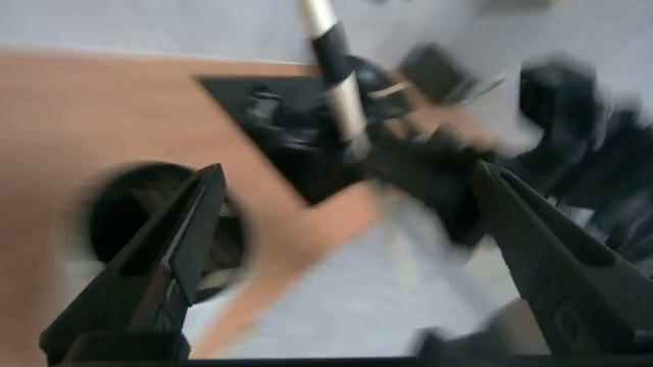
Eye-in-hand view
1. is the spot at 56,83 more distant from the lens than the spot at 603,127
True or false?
True.
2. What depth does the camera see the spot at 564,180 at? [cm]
The spot at 564,180 sits about 27.3 centimetres away.
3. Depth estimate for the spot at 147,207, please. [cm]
About 26.6 centimetres from the camera.
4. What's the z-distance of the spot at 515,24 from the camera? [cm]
It's about 140.3 centimetres away.
